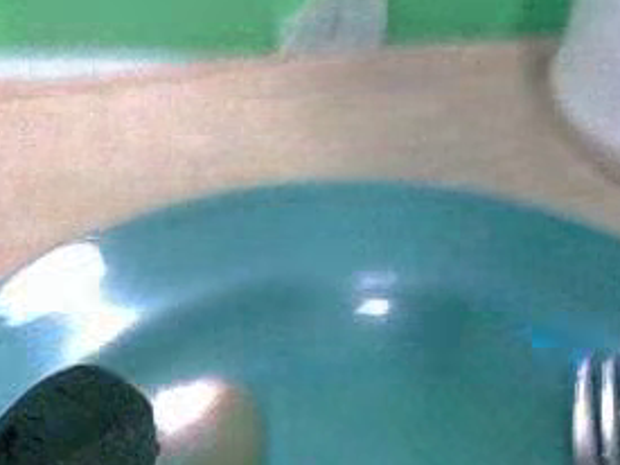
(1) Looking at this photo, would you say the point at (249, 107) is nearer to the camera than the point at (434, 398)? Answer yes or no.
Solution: no
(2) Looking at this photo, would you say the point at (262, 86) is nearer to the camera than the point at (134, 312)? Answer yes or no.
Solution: no
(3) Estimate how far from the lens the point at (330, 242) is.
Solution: approx. 24.0 cm
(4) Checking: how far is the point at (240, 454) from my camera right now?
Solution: approx. 21.0 cm
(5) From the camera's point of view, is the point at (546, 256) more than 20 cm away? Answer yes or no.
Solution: yes
